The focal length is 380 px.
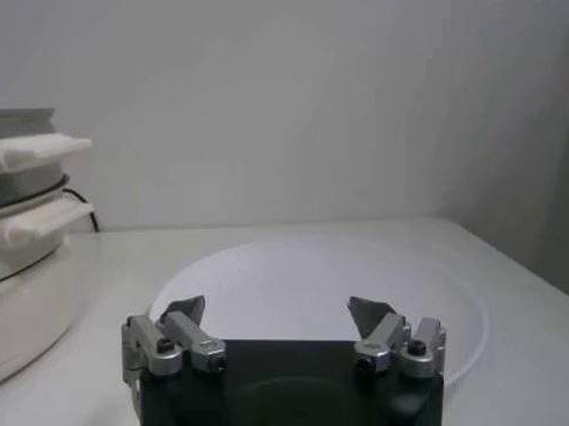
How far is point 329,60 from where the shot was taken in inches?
23.27

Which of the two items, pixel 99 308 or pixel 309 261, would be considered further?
pixel 309 261

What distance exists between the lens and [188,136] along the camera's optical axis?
2.024 feet

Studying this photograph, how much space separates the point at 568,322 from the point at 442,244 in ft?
0.670

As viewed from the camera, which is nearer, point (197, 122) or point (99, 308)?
point (99, 308)

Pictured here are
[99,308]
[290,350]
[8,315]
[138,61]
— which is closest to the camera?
[290,350]

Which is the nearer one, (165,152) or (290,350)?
(290,350)

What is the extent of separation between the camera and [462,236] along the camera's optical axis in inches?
23.48

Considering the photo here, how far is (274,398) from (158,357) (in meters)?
0.045

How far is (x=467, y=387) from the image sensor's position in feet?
0.972

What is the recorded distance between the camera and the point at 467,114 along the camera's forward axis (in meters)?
0.629

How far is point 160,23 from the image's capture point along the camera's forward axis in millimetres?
570

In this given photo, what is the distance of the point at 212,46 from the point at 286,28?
116mm

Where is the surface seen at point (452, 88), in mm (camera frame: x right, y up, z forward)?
(264, 196, 615)

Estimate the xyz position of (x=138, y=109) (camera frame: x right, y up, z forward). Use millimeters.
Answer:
(-239, 170, 606)

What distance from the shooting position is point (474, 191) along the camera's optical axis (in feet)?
2.206

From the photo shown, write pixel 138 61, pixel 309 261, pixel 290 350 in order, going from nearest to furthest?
pixel 290 350 → pixel 309 261 → pixel 138 61

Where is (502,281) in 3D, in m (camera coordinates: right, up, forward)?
(0.253, -0.080, 0.456)

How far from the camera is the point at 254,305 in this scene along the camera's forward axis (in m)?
0.404

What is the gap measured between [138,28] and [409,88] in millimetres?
436

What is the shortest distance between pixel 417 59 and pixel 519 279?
351 mm

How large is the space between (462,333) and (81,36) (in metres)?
0.656

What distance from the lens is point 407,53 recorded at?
0.594 meters
